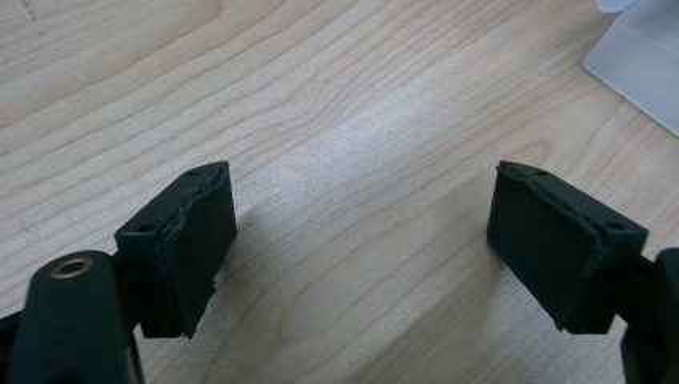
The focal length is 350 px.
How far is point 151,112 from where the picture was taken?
12.2cm

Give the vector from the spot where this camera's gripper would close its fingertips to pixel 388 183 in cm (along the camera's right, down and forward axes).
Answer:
(0.6, -0.5, 0.1)

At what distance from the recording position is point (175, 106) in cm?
12.3

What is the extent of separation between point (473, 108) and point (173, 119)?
107mm

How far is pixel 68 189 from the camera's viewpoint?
0.109 m

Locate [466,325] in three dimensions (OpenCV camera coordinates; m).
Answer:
(0.035, 0.036, 0.094)

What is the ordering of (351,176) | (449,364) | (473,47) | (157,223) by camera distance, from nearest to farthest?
(157,223) → (449,364) → (351,176) → (473,47)

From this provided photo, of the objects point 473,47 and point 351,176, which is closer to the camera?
point 351,176

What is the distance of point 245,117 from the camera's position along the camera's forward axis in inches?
4.80

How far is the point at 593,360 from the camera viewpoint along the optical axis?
0.091 meters

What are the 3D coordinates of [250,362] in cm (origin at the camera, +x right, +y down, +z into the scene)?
(-2.3, 4.4, 8.9)

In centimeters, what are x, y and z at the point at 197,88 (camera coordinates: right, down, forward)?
(-5.2, -3.8, 12.7)

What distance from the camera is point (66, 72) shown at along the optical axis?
129 mm

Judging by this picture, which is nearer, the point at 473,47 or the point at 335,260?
the point at 335,260

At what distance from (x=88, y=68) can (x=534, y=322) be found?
17.3 centimetres

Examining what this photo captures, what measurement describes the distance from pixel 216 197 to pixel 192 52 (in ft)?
0.261

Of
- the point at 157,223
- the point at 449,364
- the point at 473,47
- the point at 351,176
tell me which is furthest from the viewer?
the point at 473,47

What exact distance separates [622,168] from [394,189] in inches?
3.09

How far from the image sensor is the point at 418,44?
13.9cm

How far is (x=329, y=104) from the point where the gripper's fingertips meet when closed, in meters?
0.038

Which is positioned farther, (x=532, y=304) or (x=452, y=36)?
(x=452, y=36)

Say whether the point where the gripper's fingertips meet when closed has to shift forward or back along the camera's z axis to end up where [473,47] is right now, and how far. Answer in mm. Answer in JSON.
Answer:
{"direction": "forward", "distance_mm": 27}

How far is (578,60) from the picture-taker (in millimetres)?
138

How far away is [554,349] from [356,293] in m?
0.055

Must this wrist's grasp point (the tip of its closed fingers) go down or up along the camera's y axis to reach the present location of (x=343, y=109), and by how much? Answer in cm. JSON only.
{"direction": "up", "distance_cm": 3.1}

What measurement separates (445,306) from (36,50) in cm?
17.4

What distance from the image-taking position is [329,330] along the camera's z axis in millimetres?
93
